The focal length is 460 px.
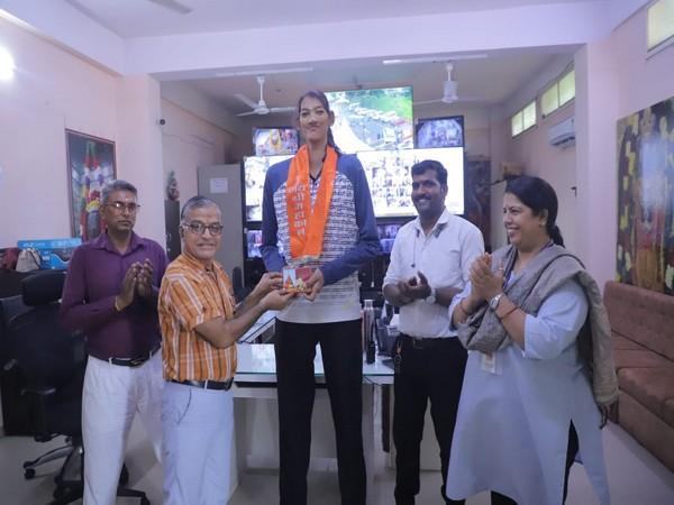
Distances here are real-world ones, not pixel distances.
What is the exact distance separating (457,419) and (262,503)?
1278 mm

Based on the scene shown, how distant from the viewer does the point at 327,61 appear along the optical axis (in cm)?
410

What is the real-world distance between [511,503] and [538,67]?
5.85 metres

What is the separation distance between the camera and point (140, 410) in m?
2.04

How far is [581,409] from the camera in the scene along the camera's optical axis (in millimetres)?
1394

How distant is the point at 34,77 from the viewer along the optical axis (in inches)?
133

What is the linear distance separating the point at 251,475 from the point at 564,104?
5318mm

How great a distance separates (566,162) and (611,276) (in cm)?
233

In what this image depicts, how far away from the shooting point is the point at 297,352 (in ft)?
5.58

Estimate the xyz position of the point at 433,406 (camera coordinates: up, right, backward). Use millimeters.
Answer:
(-633, 394, -1887)

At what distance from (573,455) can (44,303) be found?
7.90 feet

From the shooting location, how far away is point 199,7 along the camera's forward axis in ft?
12.0

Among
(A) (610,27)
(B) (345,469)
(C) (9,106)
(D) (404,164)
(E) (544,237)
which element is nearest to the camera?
(E) (544,237)

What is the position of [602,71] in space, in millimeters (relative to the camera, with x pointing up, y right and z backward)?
(1498, 2194, -3803)

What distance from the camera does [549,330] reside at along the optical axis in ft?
4.19

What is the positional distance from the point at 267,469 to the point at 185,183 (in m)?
4.64

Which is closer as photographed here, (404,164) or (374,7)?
(374,7)

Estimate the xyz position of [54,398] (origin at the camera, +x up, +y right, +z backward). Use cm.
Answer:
(-75, -144, -234)

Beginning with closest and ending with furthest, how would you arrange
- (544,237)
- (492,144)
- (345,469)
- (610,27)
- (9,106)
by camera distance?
(544,237) → (345,469) → (9,106) → (610,27) → (492,144)

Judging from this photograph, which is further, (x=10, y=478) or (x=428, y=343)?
(x=10, y=478)

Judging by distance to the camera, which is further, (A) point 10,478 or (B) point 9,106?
(B) point 9,106

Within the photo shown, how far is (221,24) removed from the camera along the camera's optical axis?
3.99 metres

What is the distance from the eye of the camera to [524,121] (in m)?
7.09
